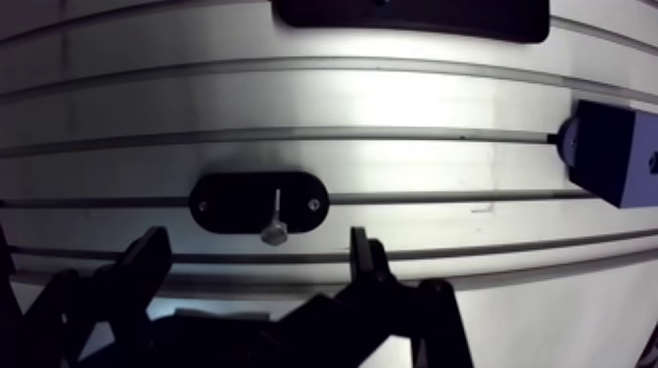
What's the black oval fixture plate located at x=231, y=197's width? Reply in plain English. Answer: The real-world width of the black oval fixture plate located at x=231, y=197 is close to 43 mm.
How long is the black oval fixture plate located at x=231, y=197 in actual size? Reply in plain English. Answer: In the real world, the longest dimension of the black oval fixture plate located at x=231, y=197 is about 103 mm.
